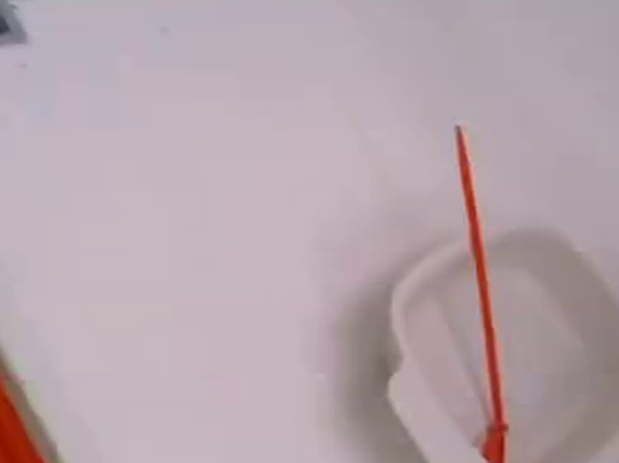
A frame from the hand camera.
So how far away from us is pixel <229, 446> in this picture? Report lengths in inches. 13.3 inches
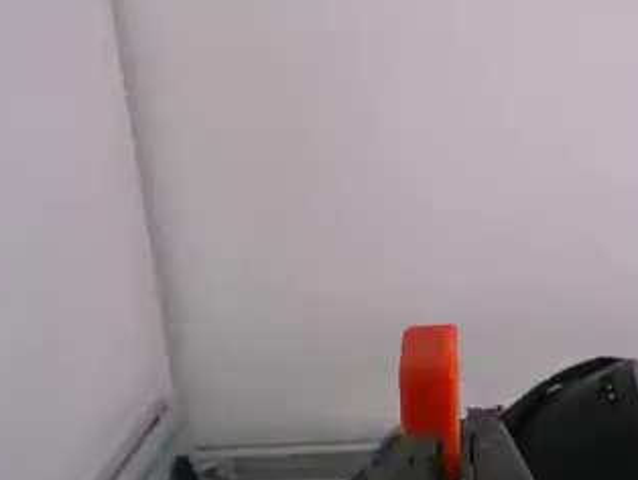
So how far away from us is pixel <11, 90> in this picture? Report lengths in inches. 29.4 inches
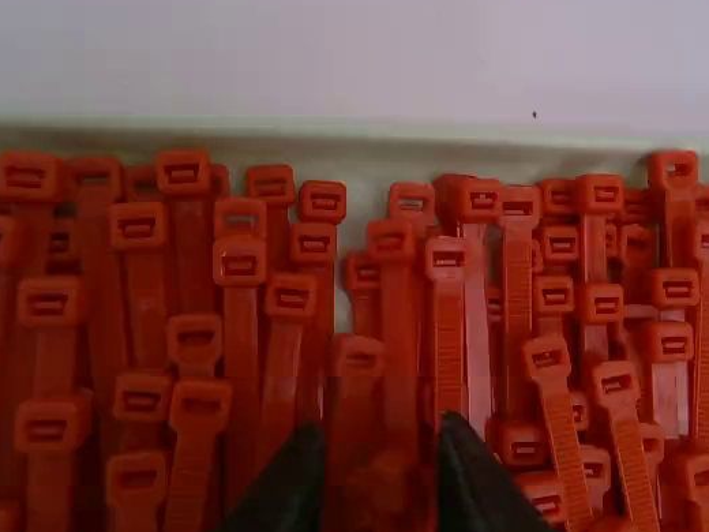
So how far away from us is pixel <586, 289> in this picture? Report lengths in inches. 4.2 inches
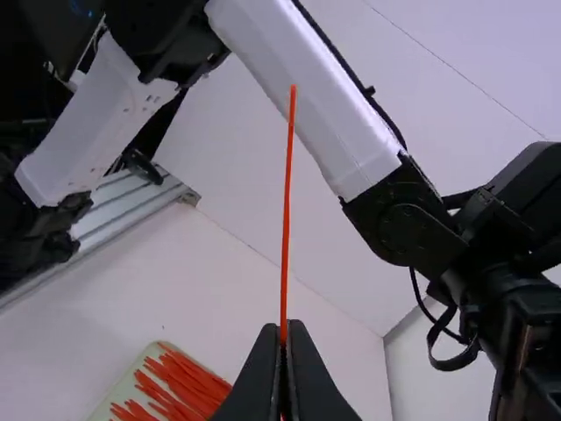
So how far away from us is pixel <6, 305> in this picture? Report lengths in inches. 17.2 inches
